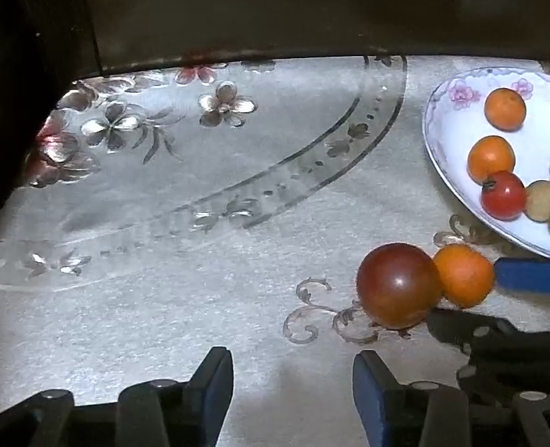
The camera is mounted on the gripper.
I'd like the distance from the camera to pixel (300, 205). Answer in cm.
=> 29.7 cm
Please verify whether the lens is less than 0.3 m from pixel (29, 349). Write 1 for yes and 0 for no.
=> 1
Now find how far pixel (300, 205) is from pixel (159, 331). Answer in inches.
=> 4.4 in
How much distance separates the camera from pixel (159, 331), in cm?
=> 24.1 cm
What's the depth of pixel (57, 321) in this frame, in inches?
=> 9.4 in
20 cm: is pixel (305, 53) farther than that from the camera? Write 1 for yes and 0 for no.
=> 1
